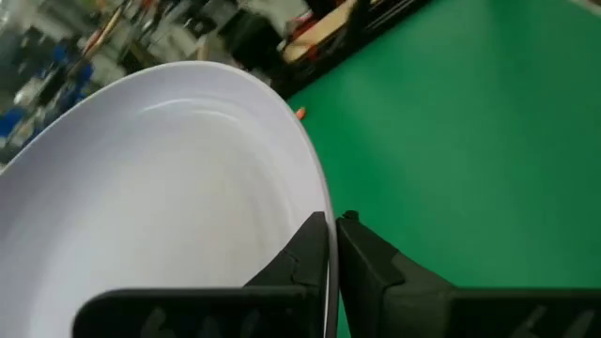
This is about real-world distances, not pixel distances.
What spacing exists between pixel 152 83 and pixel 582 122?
0.350m

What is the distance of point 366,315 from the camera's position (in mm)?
67

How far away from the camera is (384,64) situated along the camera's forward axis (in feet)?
1.479

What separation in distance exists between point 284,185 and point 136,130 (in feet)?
0.349

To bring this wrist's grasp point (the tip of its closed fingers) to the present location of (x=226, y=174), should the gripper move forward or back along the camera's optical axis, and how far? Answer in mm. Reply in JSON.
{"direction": "forward", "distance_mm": 45}

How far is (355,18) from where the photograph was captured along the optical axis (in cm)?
48.3

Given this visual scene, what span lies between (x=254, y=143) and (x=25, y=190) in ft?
0.469

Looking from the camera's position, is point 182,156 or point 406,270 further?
point 182,156

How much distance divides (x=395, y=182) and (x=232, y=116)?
0.750 ft

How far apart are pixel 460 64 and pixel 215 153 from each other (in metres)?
0.342

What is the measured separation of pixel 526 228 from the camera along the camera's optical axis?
254mm

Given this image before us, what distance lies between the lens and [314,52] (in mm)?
511

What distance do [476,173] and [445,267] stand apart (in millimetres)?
94

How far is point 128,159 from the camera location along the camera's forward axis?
180 mm

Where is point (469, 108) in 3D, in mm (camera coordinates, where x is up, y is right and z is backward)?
(69, 182, -332)

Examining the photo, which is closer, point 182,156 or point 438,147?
point 182,156

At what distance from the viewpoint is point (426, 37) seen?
43.2 centimetres

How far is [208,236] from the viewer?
0.484 ft

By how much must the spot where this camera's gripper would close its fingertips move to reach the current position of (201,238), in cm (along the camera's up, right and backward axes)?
(-1.4, -6.0, -3.9)

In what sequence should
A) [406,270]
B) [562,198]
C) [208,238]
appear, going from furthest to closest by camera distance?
1. [562,198]
2. [208,238]
3. [406,270]

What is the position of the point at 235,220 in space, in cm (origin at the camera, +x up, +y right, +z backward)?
(-2.3, -3.2, -14.5)

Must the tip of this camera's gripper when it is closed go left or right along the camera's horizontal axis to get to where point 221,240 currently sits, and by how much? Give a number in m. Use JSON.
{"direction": "left", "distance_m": 0.049}

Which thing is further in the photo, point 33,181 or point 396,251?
point 33,181

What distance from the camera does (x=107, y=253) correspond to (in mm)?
165

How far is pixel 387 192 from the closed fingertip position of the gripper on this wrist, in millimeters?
242

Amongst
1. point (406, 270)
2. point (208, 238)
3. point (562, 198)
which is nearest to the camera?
point (406, 270)

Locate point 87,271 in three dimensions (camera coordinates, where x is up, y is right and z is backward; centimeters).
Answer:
(-5.5, -11.8, -16.5)
